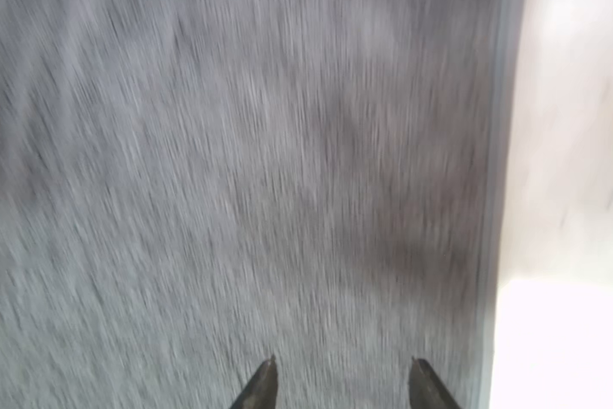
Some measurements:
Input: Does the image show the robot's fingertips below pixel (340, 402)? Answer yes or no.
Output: No
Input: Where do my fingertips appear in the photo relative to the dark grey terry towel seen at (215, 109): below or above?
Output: Below
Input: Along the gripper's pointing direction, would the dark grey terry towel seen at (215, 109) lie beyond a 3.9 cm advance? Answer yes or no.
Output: Yes
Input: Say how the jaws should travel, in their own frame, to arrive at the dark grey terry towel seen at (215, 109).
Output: Left: 5.8 cm, up: 6.6 cm, forward: 8.0 cm
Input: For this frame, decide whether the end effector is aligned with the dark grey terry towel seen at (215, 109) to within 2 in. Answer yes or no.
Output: No
